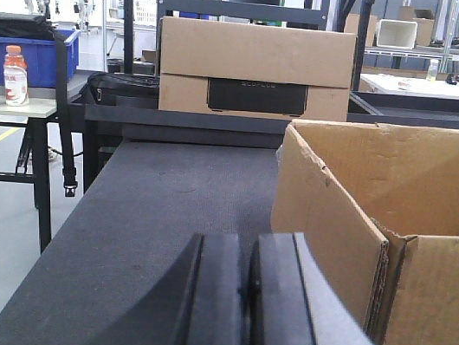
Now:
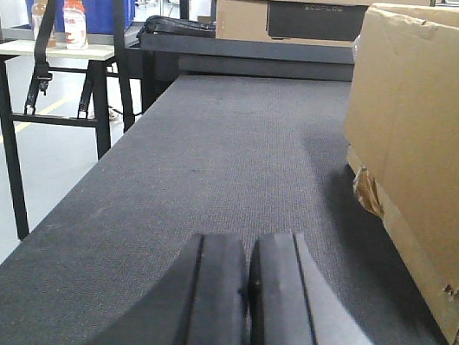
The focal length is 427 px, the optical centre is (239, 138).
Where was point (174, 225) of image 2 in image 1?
hidden
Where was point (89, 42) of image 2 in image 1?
[30, 96]
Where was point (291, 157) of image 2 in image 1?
hidden
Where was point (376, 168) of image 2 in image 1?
hidden
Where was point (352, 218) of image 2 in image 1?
hidden
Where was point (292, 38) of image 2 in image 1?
[230, 110]
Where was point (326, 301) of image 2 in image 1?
on the gripper
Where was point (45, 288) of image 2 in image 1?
out of view
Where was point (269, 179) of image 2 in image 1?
hidden
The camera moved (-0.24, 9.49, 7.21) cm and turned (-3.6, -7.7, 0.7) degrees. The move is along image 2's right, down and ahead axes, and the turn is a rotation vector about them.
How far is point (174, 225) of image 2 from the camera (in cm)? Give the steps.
Same point in image 1: hidden, so can't triangulate
Depth by eye ≈ 40.6 cm
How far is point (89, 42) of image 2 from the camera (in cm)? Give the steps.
Same point in image 1: (30, 96)
Lens distortion: small
Corrected for the turn = (30, 96) rotated by (3.6, 7.7, -0.7) degrees = (95, 74)
Disparity in y = 74 - 42 = 32 px
Pixels from centre = 74 - 138 = -64 px
Depth = (focal length · move down - pixels from centre · move ahead) / disparity = (427 · 9.49 - (-64) · 7.21) / 32 = (4052.23 - (-461.44)) / 32 = 4513.67 / 32 = 141.1 cm
